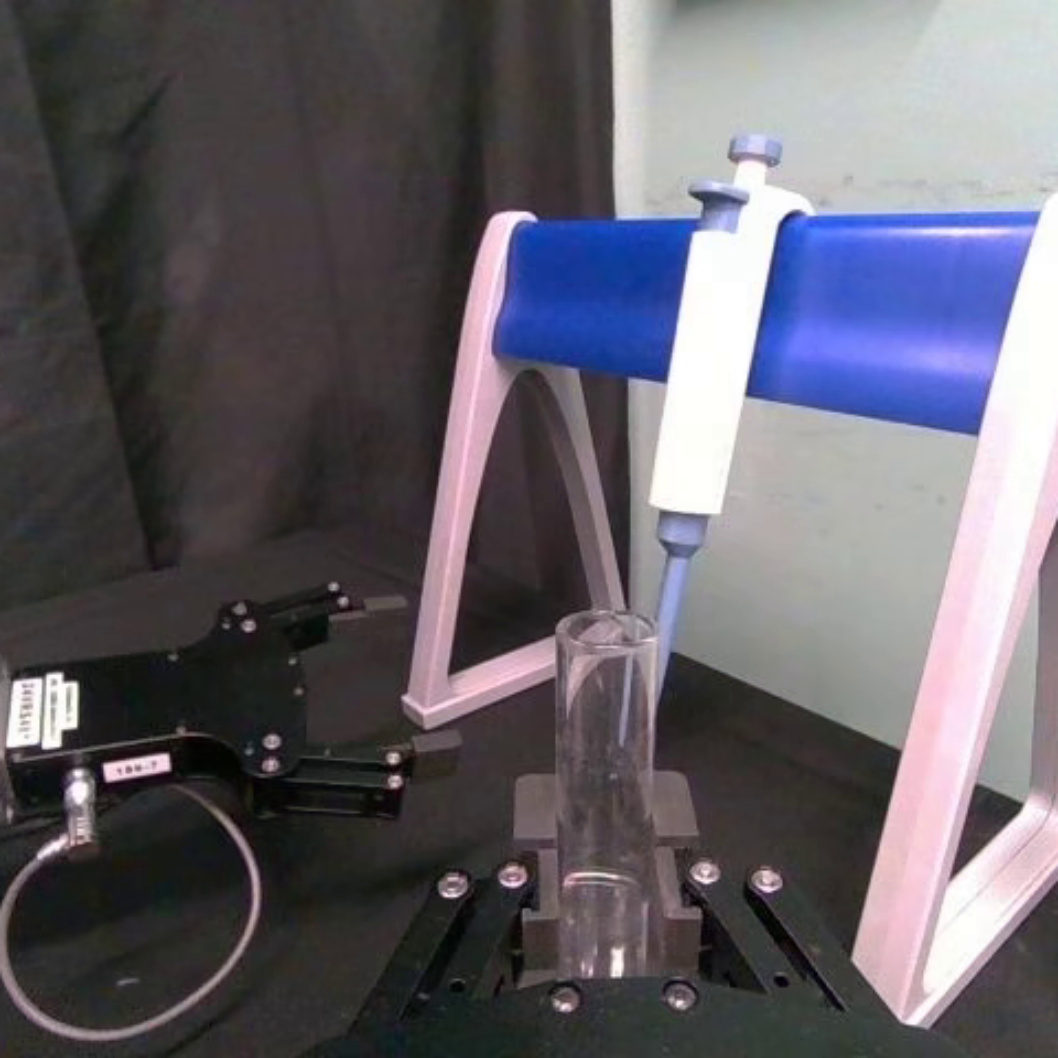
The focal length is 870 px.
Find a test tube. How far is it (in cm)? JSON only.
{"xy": [607, 706], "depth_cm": 14.0}
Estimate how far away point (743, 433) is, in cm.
85.9
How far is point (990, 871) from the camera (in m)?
0.363
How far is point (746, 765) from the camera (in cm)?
47.0
